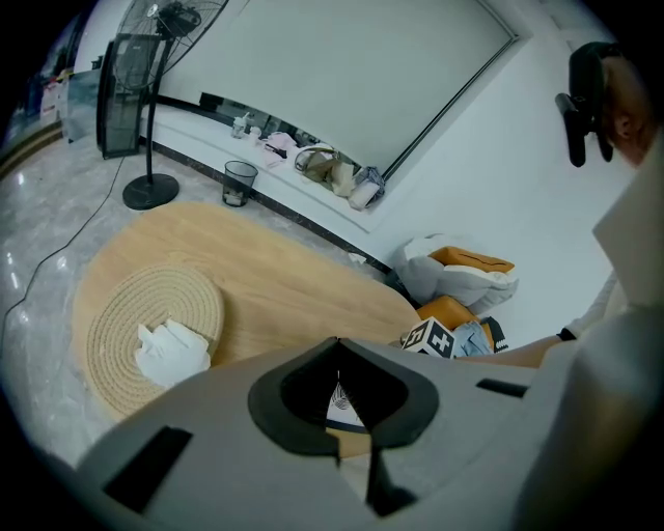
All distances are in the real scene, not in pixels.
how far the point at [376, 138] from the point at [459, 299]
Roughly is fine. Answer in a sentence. The distance is about 48 inches.
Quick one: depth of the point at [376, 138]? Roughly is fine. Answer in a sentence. The depth is 38 inches.
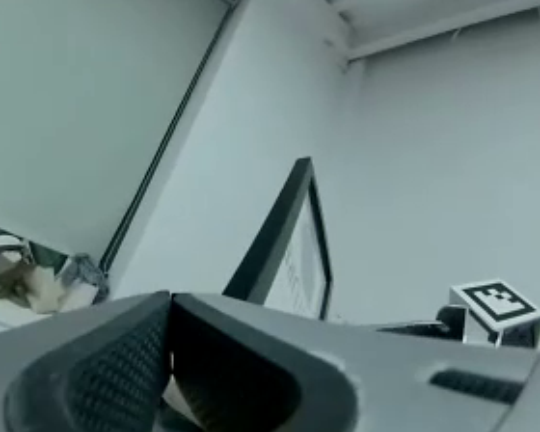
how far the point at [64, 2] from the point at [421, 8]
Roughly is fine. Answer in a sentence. The distance is about 89 inches.
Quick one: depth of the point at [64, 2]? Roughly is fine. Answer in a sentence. The depth is 38 inches.
